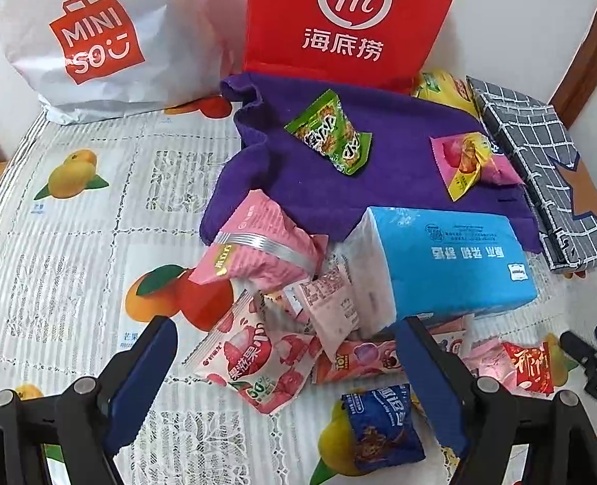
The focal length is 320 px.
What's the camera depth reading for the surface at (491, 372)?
20.9 cm.
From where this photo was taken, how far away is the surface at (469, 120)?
38.9 cm.
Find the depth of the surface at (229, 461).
16.5 cm.
